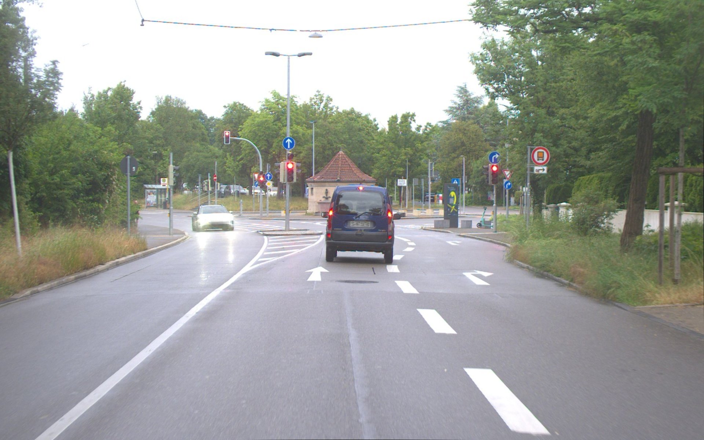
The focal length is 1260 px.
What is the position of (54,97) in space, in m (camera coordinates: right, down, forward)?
(-5.21, -2.08, 22.21)

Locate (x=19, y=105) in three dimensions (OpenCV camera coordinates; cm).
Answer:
(-580, -193, 2205)

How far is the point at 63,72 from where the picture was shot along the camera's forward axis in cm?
2305

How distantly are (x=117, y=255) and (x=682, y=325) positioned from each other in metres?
16.4

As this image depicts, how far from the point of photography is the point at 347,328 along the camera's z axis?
46.6ft

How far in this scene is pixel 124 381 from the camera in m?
10.3

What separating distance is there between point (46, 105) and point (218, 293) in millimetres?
5672

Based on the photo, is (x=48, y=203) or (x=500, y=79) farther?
(x=500, y=79)

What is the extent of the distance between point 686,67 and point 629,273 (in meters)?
5.29

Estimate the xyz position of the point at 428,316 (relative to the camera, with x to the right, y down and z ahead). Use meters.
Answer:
(1.00, 1.28, 15.93)

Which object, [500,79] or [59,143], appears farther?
[500,79]

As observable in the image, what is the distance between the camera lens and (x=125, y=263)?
2943cm

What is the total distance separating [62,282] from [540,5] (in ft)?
31.7

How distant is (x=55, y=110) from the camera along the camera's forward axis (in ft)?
74.3

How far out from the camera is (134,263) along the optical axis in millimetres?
29520

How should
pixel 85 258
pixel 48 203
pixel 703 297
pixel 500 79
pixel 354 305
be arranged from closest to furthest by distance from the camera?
pixel 354 305 < pixel 703 297 < pixel 85 258 < pixel 48 203 < pixel 500 79

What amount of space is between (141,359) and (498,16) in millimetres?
14319

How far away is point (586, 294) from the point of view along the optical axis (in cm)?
2055

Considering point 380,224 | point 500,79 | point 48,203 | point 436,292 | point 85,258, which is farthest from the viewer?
point 500,79

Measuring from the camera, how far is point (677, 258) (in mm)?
21144

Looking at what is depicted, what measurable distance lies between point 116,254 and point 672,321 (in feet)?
51.7

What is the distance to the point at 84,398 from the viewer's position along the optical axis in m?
9.39

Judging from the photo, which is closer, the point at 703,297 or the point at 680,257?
the point at 703,297
